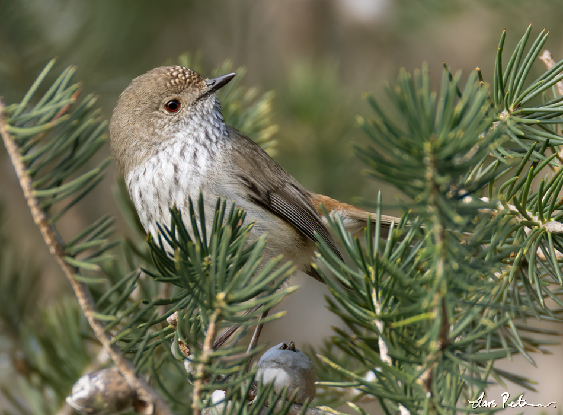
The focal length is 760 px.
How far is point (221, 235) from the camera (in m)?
0.139
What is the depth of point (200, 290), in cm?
13.8
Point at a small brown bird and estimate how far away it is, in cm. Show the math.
Location: (213, 166)
Opposite edges: (118, 104), (339, 254)
Span in the image = √((339 − 118)² + (254 − 104)²) = 267 px
True span ≈ 7.8 cm
Distance from the camera = focal length × true span ÷ span in the image = 760 × 7.8 ÷ 267 = 22.2 cm
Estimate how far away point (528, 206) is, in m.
0.158
